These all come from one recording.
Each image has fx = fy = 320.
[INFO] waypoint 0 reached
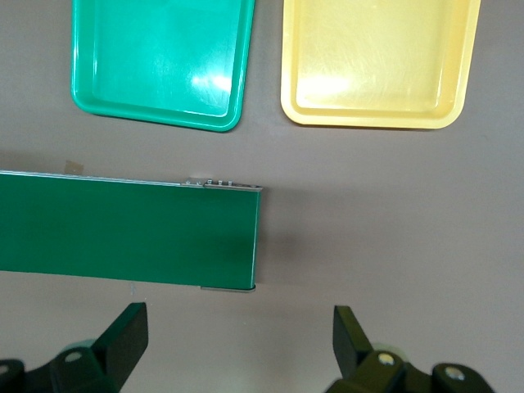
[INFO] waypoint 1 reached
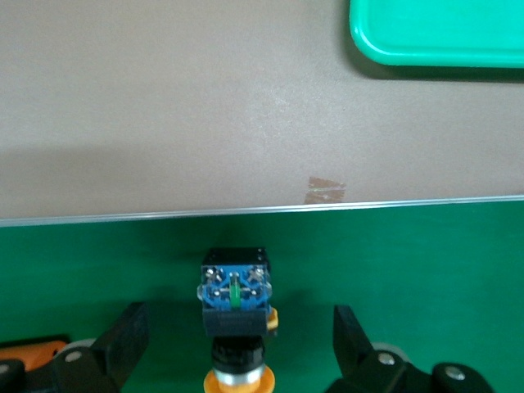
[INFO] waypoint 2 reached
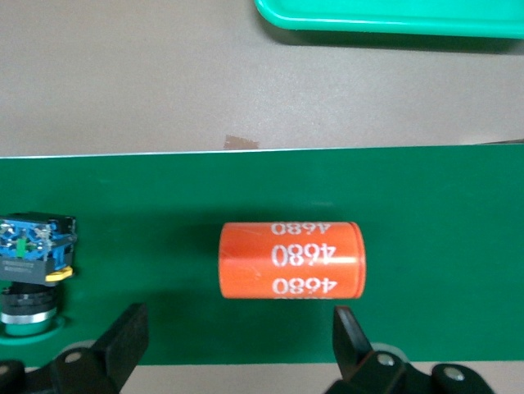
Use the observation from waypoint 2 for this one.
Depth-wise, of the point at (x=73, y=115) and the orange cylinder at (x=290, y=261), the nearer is the orange cylinder at (x=290, y=261).
